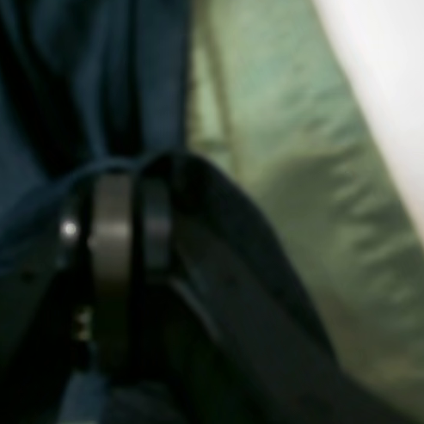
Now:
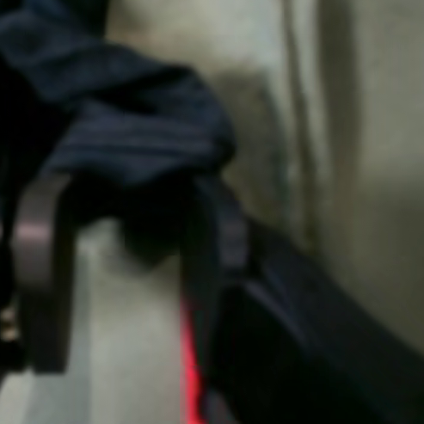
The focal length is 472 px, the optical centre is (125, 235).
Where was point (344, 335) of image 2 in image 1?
on the gripper
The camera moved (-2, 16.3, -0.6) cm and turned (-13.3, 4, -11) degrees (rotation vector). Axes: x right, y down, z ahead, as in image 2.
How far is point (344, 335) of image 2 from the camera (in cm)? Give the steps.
Match in image 1: it moves with the camera, so can't triangulate
Depth ≈ 6.4 cm
